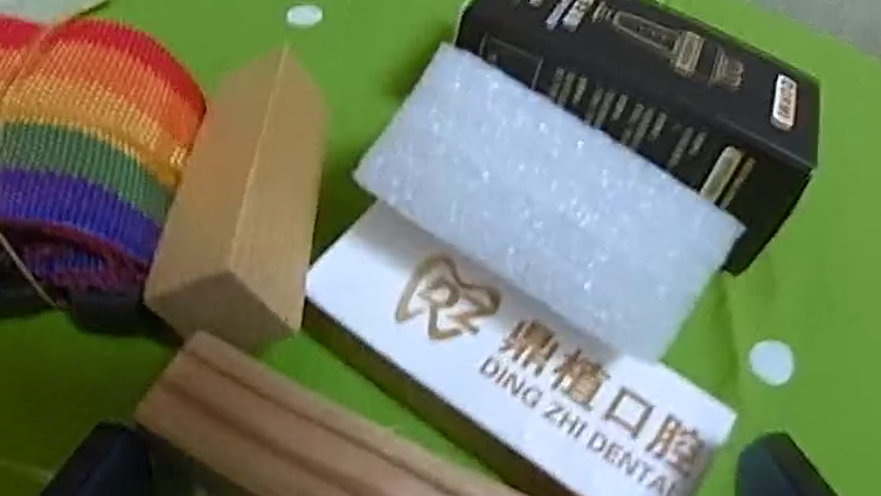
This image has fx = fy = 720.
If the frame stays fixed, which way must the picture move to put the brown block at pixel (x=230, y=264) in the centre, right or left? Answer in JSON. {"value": "right"}
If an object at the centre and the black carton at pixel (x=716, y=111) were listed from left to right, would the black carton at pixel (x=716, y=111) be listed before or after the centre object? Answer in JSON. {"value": "after"}
